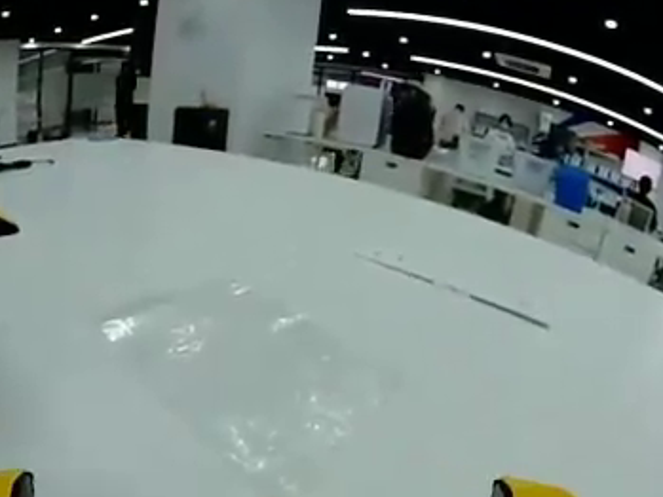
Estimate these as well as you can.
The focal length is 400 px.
<question>For this image, determine the depth of the tabletop at pixel (x=563, y=408). Round it.</question>
<answer>32 cm</answer>
<question>What's the camera depth reading for the point at (x=246, y=492)? Round it.</question>
<answer>19 cm</answer>
<question>closest to cam between the point at (x=19, y=183) and the point at (x=344, y=368)?</question>
<answer>the point at (x=344, y=368)</answer>
<question>Which is the more faraway one, the point at (x=238, y=35) or the zip bag at pixel (x=249, y=370)?</question>
<answer>the point at (x=238, y=35)</answer>
<question>Which of the two, the point at (x=293, y=372) or the point at (x=156, y=40), is further from the camera?</question>
<answer>the point at (x=156, y=40)</answer>
<question>Give the depth of the point at (x=303, y=65) relative to the camera. Round it.</question>
<answer>309 cm</answer>
